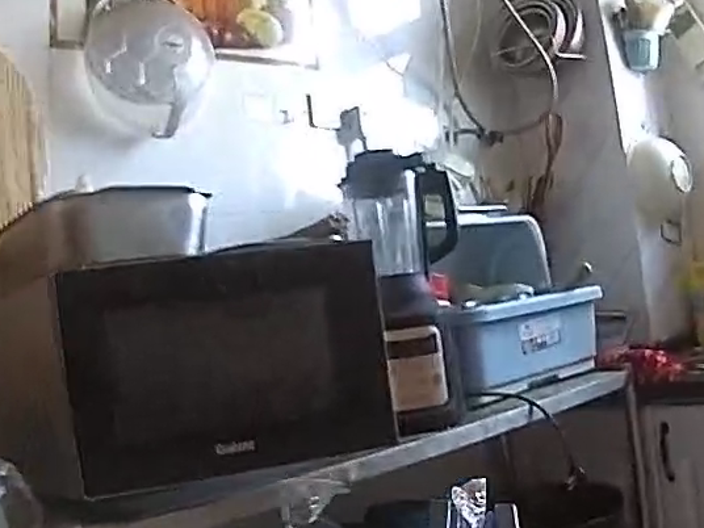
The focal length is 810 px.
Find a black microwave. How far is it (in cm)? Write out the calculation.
Location: (174, 371)
Endpoints: (169, 258), (203, 481)
Apparent size = √((203 - 169)² + (481 - 258)²) = 226 px
Real size ≈ 25.4 cm
Distance from the camera = focal length · real size / apparent size = 810 · 25.4 / 226 = 91.0 cm
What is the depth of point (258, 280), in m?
0.912
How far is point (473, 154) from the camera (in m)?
1.897
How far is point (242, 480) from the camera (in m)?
0.943
